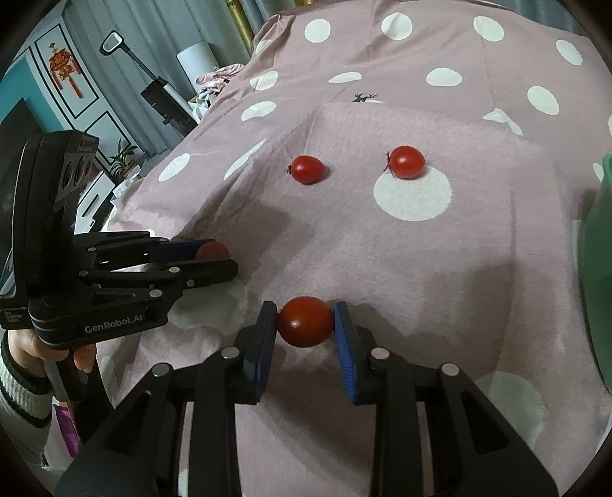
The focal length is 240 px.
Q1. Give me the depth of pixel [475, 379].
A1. 8 cm

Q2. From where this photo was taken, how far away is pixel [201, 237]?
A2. 20 cm

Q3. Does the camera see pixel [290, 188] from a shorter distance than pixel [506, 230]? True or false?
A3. False

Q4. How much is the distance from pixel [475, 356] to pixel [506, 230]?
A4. 9 cm

